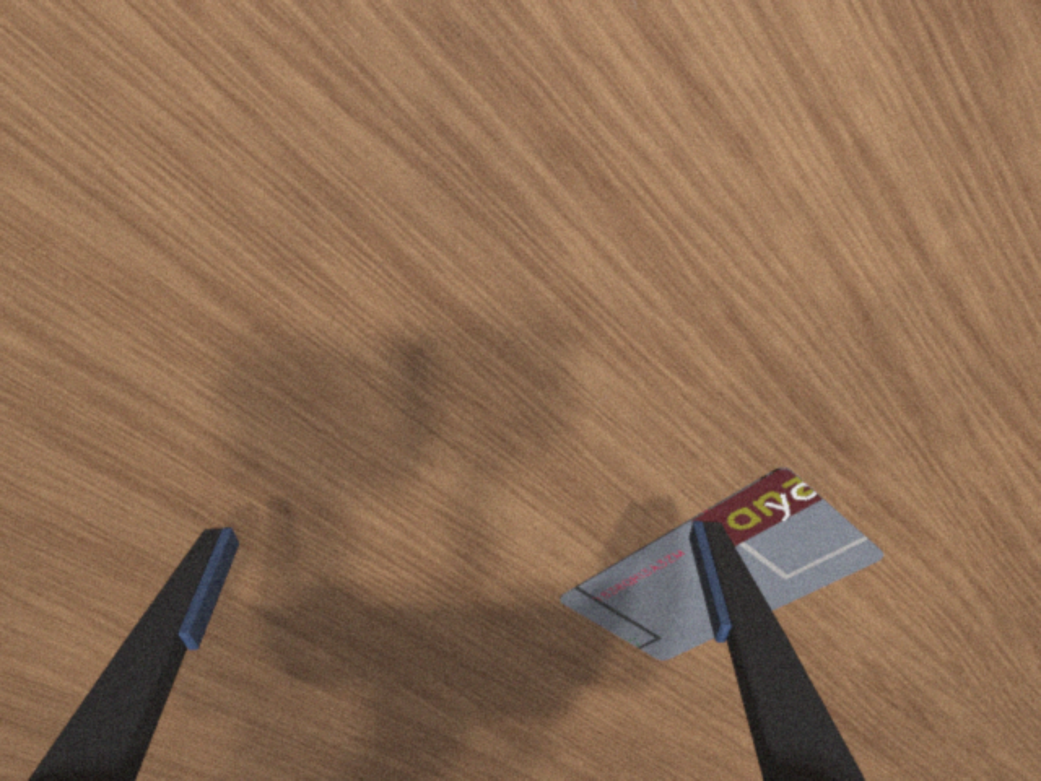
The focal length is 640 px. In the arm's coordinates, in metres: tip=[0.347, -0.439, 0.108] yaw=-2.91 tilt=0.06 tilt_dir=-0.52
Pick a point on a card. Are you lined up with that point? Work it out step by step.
Card: pixel (768, 539)
Where the gripper would land: (475, 438)
Error right in the picture: about 0.085 m
Error up in the picture: about -0.037 m
Picture right, in the arm's axes = (cos(yaw), sin(yaw)) = (cos(-2.91), sin(-2.91)) = (-0.973, -0.230)
Picture up, in the arm's axes = (-sin(yaw), cos(yaw)) = (0.230, -0.973)
Move = error right * picture right + error up * picture up = 0.085 * (-0.973, -0.230) + (-0.037) * (0.230, -0.973) = (-0.091, 0.016) m
New position = tip + move = (0.347, -0.439) + (-0.091, 0.016) = (0.256, -0.423) m
Length of the move = sqrt((-0.091)^2 + 0.016^2) = 0.092 m
Lined up (within 0.02 m)? 0.092 >= 0.02, so no
